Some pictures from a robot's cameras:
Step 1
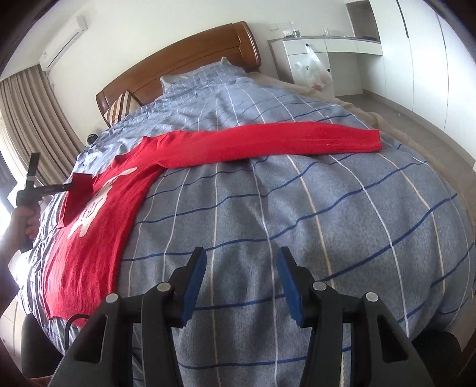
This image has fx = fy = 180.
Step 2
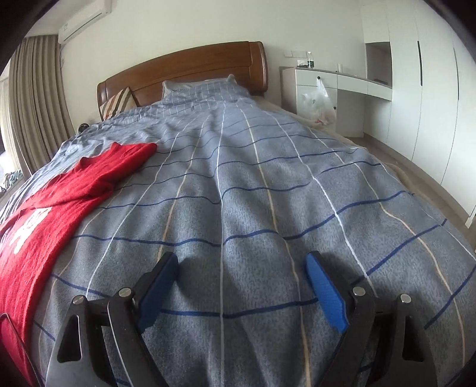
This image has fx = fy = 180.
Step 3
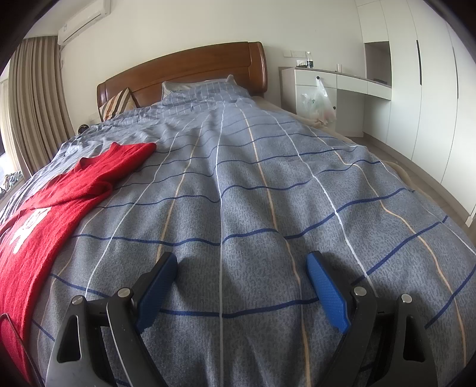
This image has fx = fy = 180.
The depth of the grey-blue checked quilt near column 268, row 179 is 16.8 centimetres.
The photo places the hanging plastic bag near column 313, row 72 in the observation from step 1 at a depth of 113.8 centimetres.
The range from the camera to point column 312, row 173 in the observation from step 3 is 16.5 centimetres.
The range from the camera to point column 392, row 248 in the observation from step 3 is 7.9 centimetres.
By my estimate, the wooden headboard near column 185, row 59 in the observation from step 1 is 126.2 centimetres from the camera.
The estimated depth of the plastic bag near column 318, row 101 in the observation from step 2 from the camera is 121.7 centimetres.
